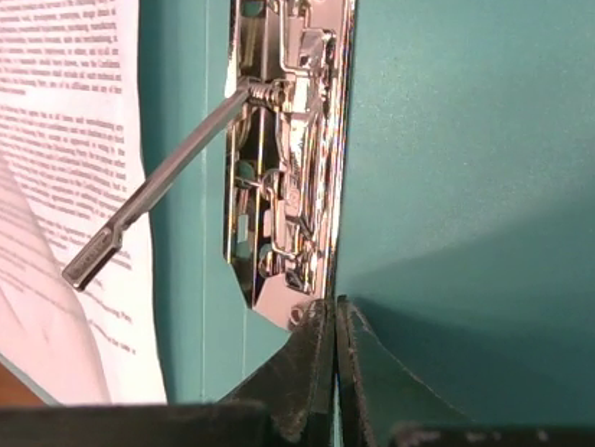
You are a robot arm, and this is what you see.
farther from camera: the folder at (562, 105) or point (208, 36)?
point (208, 36)
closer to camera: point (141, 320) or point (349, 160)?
point (349, 160)
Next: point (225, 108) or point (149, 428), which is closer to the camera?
point (149, 428)
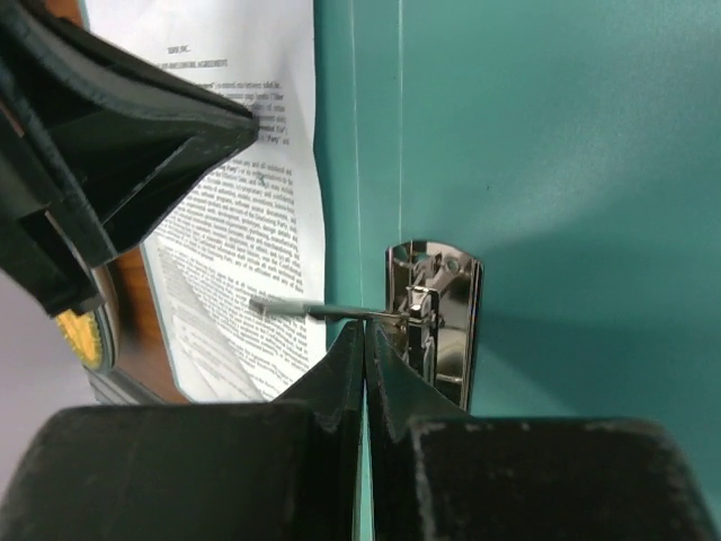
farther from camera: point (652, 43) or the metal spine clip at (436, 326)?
the metal spine clip at (436, 326)
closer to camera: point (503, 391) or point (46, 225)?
point (46, 225)
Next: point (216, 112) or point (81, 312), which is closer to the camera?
point (81, 312)
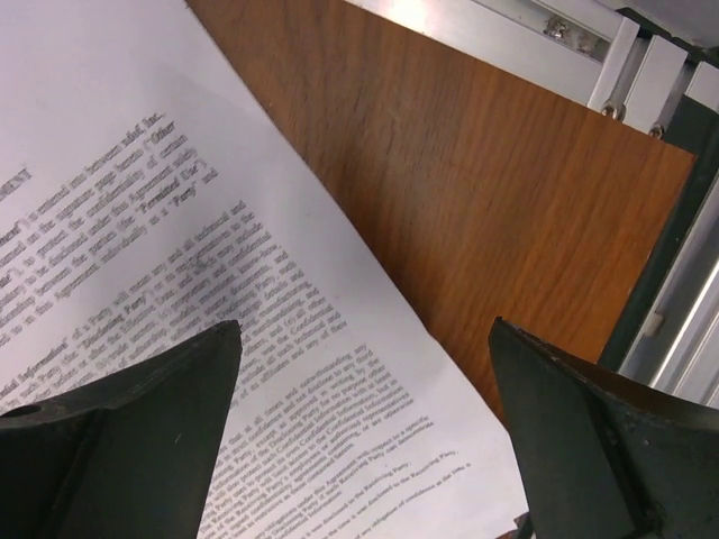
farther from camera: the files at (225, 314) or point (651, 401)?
the files at (225, 314)
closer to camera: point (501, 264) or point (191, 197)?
point (191, 197)
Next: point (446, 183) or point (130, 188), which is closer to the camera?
point (130, 188)
